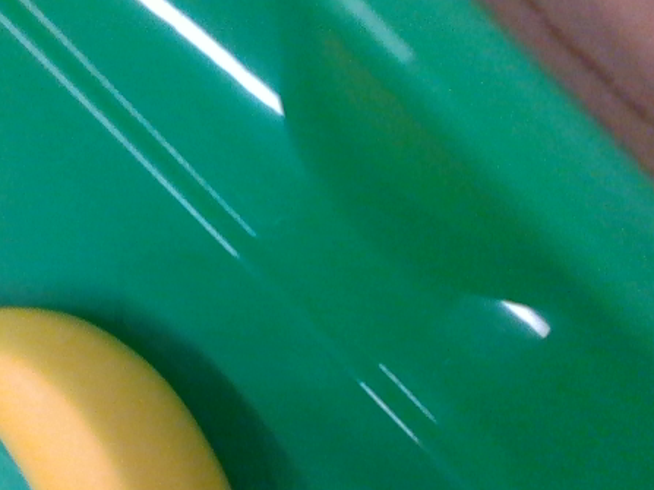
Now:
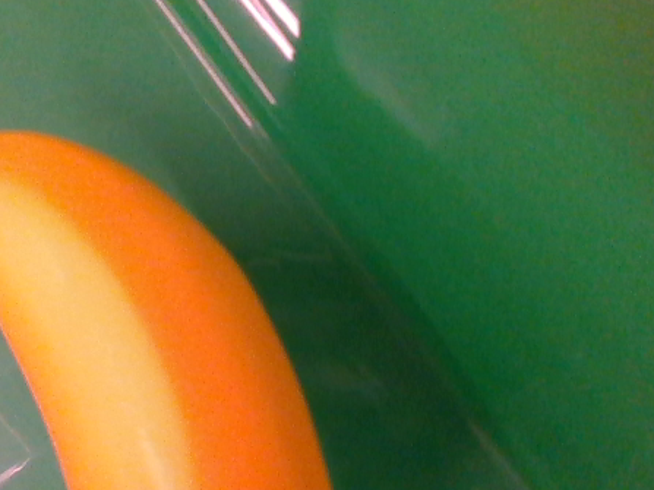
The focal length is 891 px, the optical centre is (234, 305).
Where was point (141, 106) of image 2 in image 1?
[87, 207]
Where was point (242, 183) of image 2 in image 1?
[183, 264]
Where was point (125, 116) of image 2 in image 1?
[74, 217]
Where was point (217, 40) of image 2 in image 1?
[147, 143]
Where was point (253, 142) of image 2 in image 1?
[189, 227]
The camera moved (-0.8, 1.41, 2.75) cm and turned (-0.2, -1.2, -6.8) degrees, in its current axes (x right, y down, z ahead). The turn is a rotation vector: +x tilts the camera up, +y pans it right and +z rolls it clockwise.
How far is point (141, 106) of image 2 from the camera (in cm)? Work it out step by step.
Match in image 1: (87, 207)
Lens distortion: small
Without the rotation = (87, 207) rotated by (0.2, 1.2, 6.8) degrees = (119, 189)
Disparity in y = 189 - 106 = 83 px
Pixels from centre = 189 - 305 = -116 px
Depth = (focal length * move down - pixels from centre * move ahead) / disparity = (891 * 1.41 - (-116) * 2.75) / 83 = (1256.31 - (-319)) / 83 = 1575.31 / 83 = 19.0 cm
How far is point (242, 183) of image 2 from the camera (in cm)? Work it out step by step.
Match in image 1: (183, 264)
Lens distortion: small
Without the rotation = (183, 264) rotated by (0.2, 1.2, 6.8) degrees = (207, 256)
Disparity in y = 256 - 183 = 73 px
Pixels from centre = 256 - 305 = -49 px
Depth = (focal length * move down - pixels from centre * move ahead) / disparity = (891 * 1.41 - (-49) * 2.75) / 73 = (1256.31 - (-134.75)) / 73 = 1391.06 / 73 = 19.1 cm
